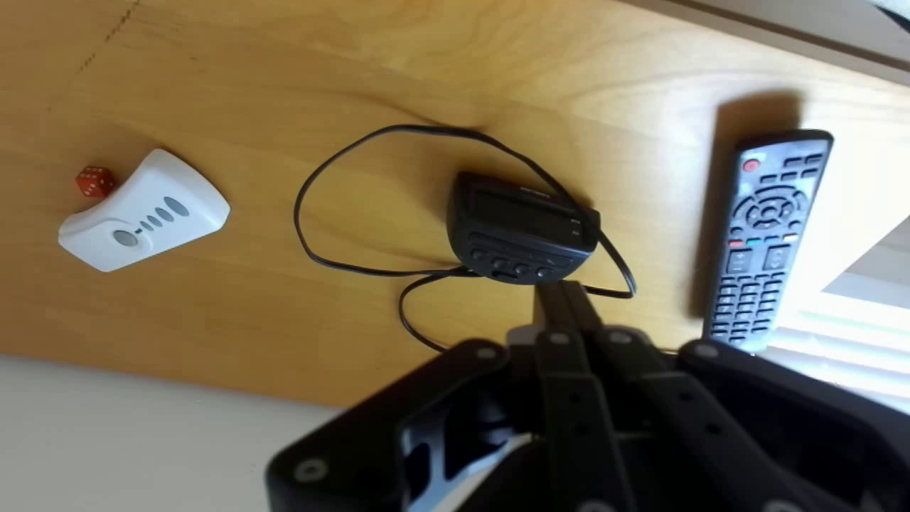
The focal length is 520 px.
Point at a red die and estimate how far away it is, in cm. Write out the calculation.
Location: (94, 181)
Edges: (82, 195), (108, 169)
Size in the image = √((108 - 82)² + (195 - 169)²) = 37 px
Physical size ≈ 2.6 cm
Depth = focal length · physical size / size in the image = 520 · 2.6 / 37 = 36.5 cm
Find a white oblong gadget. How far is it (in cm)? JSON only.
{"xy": [146, 213], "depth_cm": 33.3}
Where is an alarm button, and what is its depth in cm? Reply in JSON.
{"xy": [520, 269], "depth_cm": 33.9}
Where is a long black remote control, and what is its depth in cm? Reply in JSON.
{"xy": [767, 235], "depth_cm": 32.7}
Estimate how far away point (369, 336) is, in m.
0.475
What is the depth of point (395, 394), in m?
0.105
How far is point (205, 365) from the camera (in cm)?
53.0
